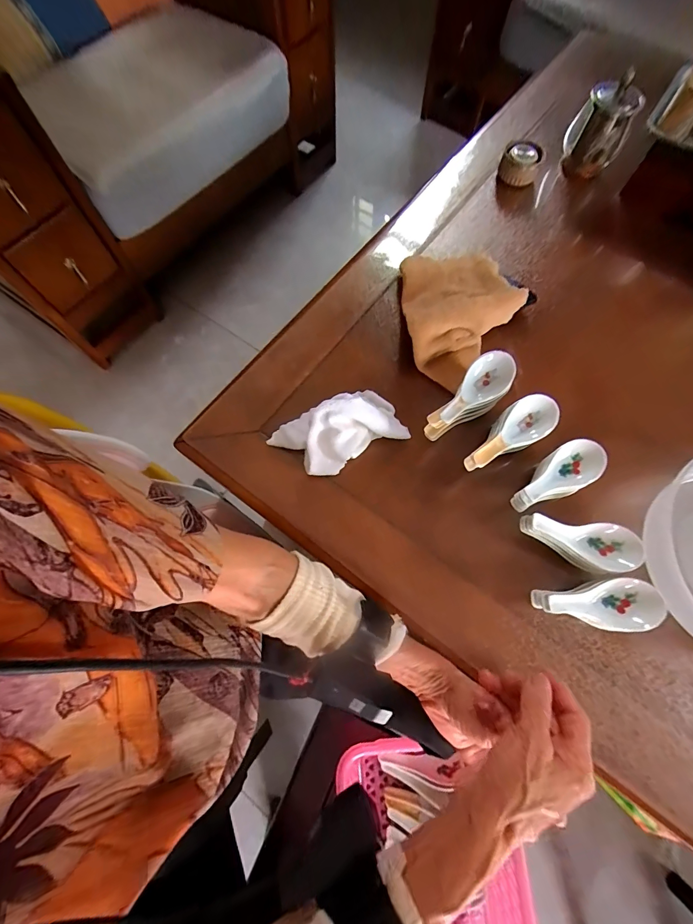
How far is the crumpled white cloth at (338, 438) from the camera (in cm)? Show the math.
Endpoints: (272, 447), (377, 394)
True size ≈ 13.5 cm
Size in pixels = √((377 - 272)² + (447 - 394)²) = 118 px
Focal length ≈ 360 px
Distance from the camera = focal length × true size / size in pixels = 360 × 13.5 / 118 = 41.2 cm
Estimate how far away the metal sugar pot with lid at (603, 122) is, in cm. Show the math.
Endpoints: (633, 67), (566, 175)
True size ≈ 20.2 cm
Size in pixels = √((633 - 566)² + (175 - 67)²) = 127 px
Distance from the camera = focal length × true size / size in pixels = 360 × 20.2 / 127 = 57.3 cm
